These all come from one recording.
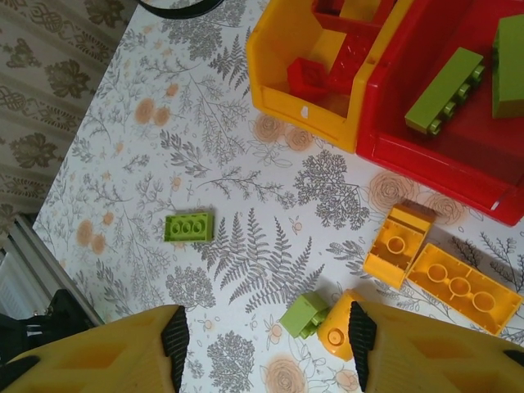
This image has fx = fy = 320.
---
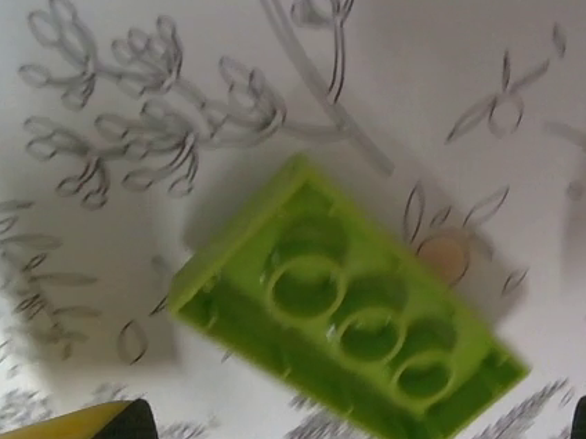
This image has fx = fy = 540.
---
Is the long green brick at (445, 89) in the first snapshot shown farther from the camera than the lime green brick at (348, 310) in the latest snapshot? Yes
